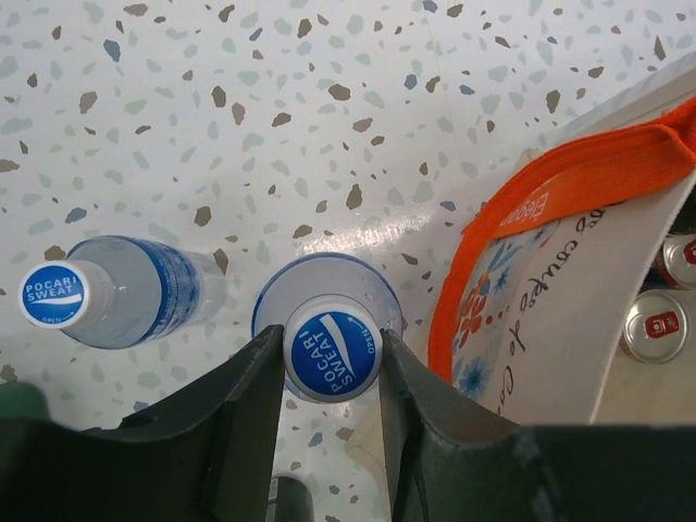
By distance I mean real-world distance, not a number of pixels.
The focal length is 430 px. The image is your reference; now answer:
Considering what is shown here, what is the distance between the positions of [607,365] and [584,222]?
10.8 centimetres

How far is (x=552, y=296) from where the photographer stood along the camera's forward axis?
0.217 meters

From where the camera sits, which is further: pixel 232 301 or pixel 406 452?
pixel 232 301

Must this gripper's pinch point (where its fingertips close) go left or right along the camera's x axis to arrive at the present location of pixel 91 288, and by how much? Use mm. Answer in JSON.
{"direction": "left", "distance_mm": 105}

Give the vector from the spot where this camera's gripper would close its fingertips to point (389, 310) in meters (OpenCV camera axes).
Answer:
(0.023, -0.005, 0.032)

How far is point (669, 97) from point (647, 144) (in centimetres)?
5.1

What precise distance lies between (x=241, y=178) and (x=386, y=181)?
13.6 centimetres

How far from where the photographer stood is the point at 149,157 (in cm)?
38.3

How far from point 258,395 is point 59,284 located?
130 millimetres

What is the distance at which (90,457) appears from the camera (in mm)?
41

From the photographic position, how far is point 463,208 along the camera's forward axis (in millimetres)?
415

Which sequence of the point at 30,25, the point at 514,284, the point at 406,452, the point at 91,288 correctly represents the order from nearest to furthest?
the point at 406,452
the point at 91,288
the point at 514,284
the point at 30,25

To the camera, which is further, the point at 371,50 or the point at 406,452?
the point at 371,50

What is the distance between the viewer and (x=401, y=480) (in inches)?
3.24

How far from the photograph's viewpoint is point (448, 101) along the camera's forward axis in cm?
41.7

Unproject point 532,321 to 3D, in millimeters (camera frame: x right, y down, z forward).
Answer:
(93, 30, 222)

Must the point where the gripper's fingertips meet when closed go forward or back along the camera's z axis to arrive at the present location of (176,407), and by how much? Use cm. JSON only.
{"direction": "back", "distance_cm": 7.0}

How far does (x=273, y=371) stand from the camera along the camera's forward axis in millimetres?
119

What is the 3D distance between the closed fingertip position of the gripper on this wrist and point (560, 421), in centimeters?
10.4

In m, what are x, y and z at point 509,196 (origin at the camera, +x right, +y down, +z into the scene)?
(0.098, -0.043, 0.269)

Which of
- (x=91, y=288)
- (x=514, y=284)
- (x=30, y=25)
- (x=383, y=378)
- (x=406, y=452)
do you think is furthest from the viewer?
(x=30, y=25)

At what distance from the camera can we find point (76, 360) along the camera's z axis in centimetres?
36.9

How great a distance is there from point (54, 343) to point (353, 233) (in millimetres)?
282

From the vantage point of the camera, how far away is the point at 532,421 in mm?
192

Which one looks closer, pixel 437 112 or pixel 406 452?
pixel 406 452

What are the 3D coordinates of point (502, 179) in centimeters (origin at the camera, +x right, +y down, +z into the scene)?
(14.7, -8.4, 42.1)

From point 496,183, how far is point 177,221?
30.6cm
